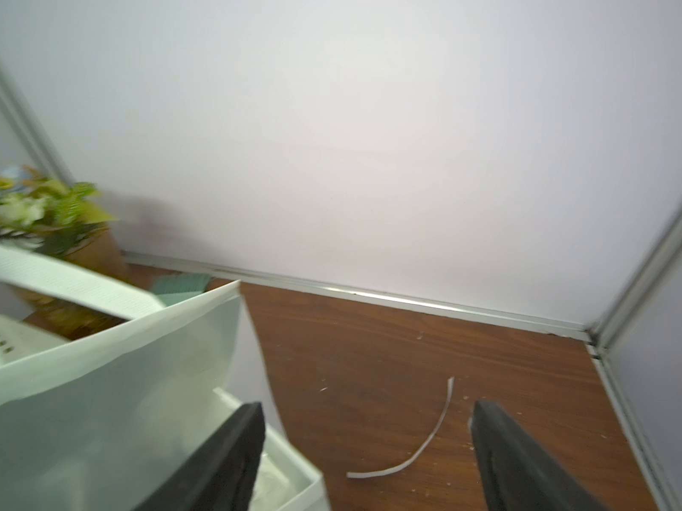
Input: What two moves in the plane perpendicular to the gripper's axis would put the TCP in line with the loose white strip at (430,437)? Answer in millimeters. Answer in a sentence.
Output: You'd move 106 mm right and 312 mm down.
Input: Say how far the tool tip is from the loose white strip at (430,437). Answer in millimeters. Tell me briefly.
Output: Roughly 385 mm.
